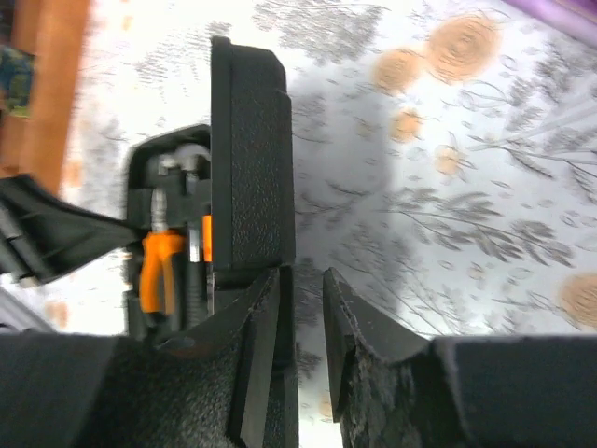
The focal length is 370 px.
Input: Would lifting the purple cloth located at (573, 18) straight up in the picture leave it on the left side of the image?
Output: No.
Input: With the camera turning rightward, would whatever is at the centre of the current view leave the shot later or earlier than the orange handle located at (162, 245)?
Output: Later.
